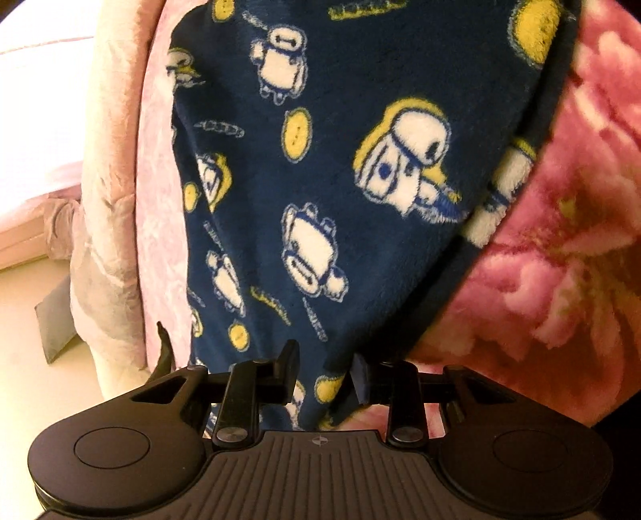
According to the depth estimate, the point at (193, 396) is 2.9in from the camera.
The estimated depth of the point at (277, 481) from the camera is 1.7in.
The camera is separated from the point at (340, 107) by 3.8in.
